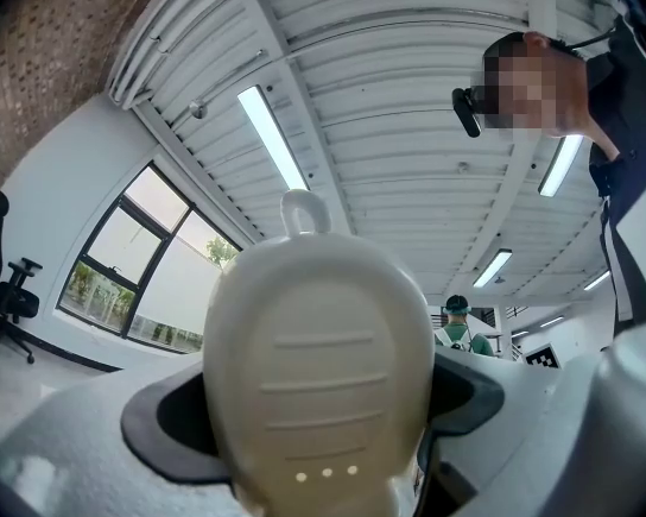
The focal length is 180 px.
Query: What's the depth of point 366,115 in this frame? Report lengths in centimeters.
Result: Somewhere near 125.8cm.
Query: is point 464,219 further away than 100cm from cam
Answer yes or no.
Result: Yes.
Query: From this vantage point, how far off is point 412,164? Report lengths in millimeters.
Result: About 1541mm.
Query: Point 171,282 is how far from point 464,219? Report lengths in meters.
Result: I'd say 3.967m.
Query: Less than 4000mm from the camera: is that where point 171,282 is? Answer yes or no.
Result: Yes.
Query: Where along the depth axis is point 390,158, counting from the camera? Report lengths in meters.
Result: It's roughly 1.551m from the lens.
